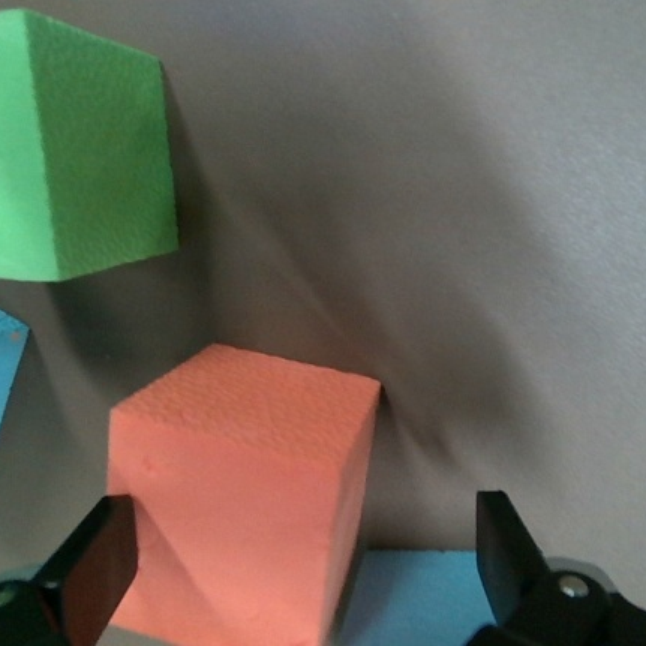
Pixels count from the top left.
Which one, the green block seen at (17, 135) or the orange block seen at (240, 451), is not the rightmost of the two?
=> The green block
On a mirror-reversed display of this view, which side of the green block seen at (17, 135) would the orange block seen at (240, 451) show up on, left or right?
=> Left
